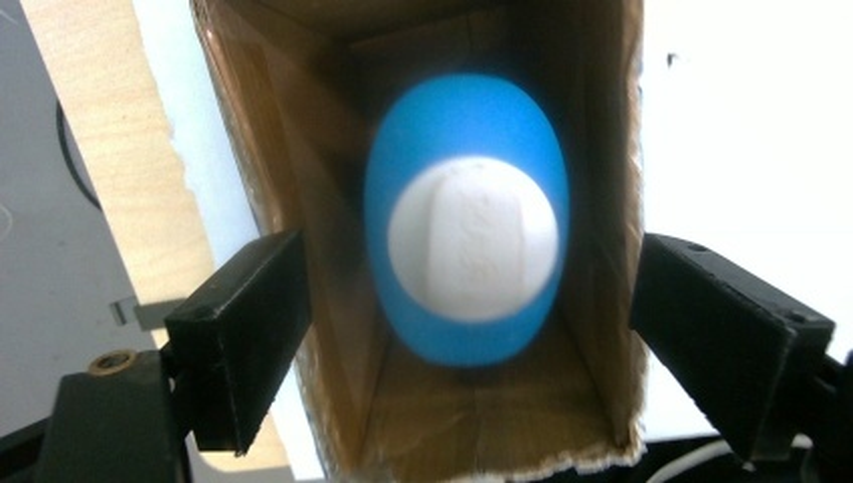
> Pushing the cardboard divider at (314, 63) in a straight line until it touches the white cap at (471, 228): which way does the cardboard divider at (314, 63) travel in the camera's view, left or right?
right
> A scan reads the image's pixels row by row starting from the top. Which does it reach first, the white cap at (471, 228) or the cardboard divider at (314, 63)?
the cardboard divider
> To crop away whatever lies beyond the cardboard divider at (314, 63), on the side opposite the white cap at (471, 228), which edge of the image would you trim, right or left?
left
